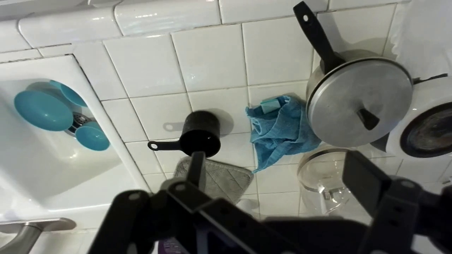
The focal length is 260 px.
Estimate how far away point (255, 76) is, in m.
0.448
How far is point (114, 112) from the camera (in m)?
0.508
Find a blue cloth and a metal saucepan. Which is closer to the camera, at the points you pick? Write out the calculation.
Blue cloth: at (283, 136), depth ≈ 45.8 cm
Metal saucepan: at (360, 84), depth ≈ 37.4 cm
Comparison: 37.4 < 45.8
Answer: metal saucepan
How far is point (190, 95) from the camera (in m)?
0.477
